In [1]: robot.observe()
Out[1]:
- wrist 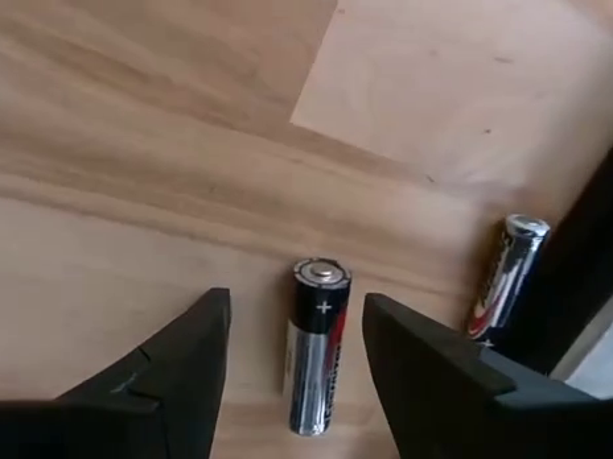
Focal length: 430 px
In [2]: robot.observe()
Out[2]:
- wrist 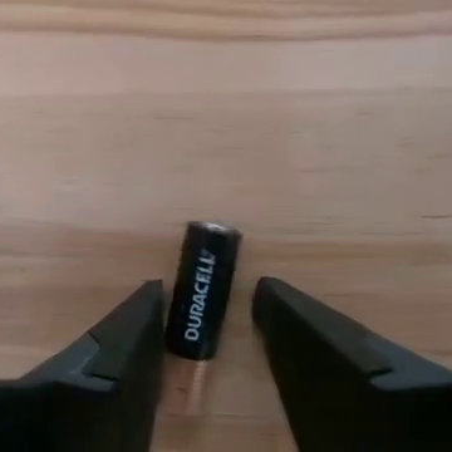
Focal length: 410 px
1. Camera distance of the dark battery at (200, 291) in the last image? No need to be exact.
10 centimetres
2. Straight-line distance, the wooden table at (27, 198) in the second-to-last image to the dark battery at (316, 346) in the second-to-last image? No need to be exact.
7 centimetres
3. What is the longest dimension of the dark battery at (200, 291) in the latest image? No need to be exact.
3 centimetres
